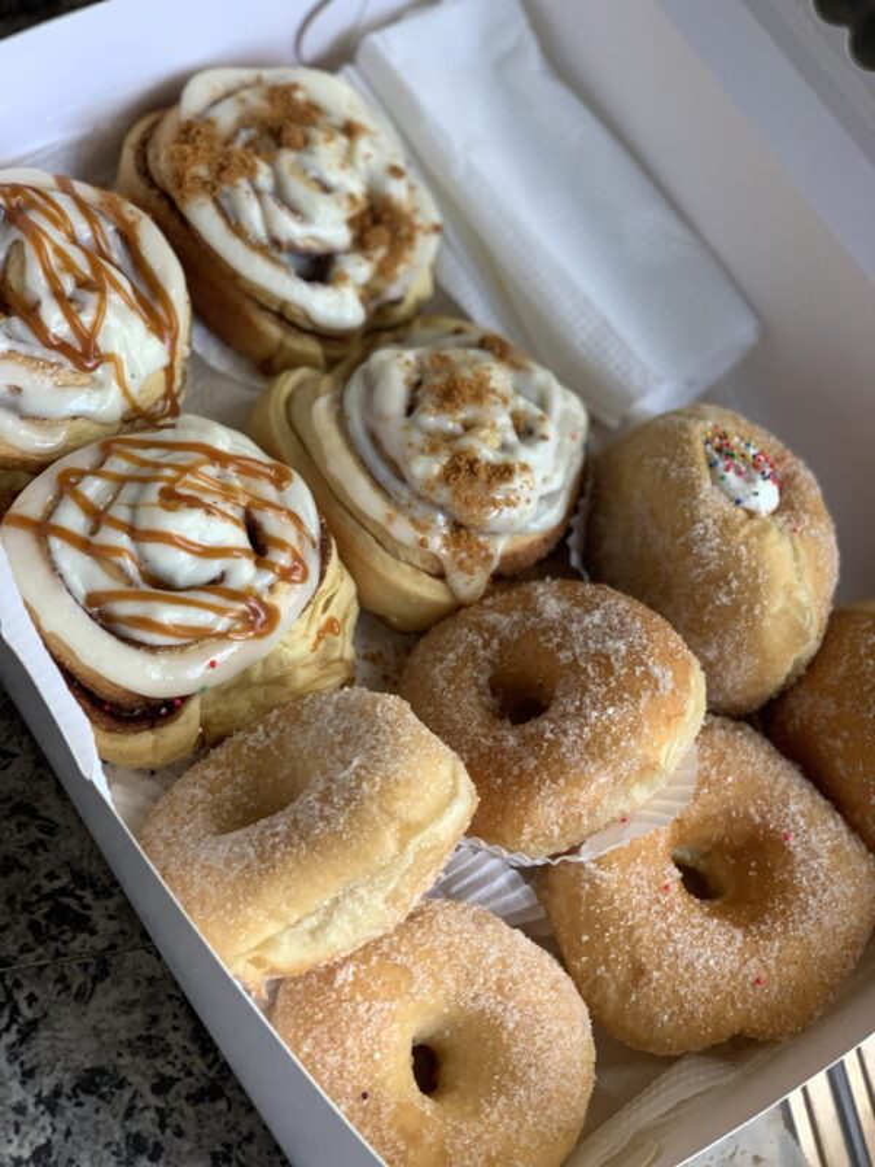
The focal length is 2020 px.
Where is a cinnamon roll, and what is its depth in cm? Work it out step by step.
Pixel: (432, 463)
Opposite edges: (254, 413), (572, 503)
Span in pixels = sqrt((572 - 254)^2 + (503 - 413)^2) = 330 px
Real span ≈ 10.0 cm
Distance = focal length * real span / span in pixels = 2020 * 10.0 / 330 = 61.2 cm
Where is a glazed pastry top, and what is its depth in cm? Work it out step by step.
Pixel: (299, 188)
Opposite edges: (185, 89), (410, 285)
Span in pixels = sqrt((410 - 185)^2 + (285 - 89)^2) = 298 px
Real span ≈ 9.4 cm
Distance = focal length * real span / span in pixels = 2020 * 9.4 / 298 = 63.7 cm
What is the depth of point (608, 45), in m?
0.699
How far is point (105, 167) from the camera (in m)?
0.662
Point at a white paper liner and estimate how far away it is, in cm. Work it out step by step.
Pixel: (621, 824)
Opposite edges: (514, 865), (694, 786)
Span in pixels = sqrt((694 - 514)^2 + (865 - 786)^2) = 197 px
Real span ≈ 5.7 cm
Distance = focal length * real span / span in pixels = 2020 * 5.7 / 197 = 58.4 cm
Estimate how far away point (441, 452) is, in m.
0.596
